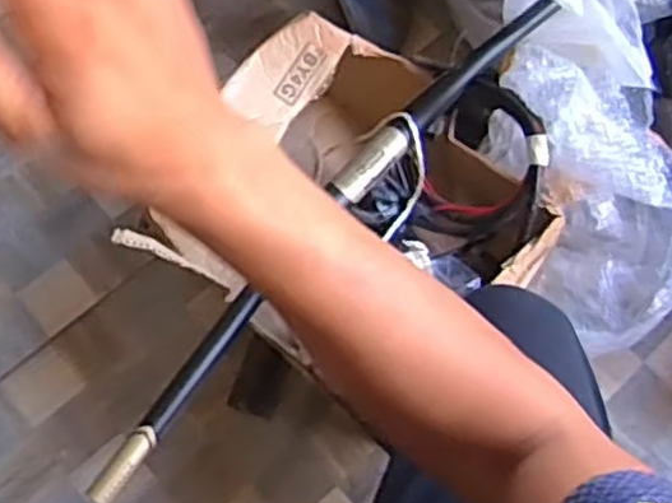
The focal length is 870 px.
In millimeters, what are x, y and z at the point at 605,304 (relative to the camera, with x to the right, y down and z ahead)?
(296, 58, 934)

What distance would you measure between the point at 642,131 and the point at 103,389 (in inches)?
25.49

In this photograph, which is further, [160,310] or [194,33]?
[160,310]

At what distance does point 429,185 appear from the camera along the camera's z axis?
0.942 meters

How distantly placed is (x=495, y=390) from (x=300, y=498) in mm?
543

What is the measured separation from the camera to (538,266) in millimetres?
981

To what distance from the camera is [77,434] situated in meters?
0.974

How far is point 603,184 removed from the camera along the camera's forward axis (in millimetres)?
907

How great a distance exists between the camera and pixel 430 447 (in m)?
0.445

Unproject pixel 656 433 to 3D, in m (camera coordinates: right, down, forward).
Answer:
(0.346, 0.195, 0.924)

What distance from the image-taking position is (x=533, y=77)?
2.834 ft

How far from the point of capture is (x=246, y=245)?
395 millimetres

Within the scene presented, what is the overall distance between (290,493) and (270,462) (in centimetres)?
3.7

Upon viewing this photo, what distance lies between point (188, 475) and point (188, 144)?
0.642 metres

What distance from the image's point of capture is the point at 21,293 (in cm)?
103.6

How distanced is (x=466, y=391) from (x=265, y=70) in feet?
1.837

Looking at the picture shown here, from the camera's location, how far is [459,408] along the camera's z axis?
0.432 m

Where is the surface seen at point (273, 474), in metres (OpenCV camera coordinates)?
(-0.059, 0.227, 0.939)

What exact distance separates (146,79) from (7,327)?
743 millimetres
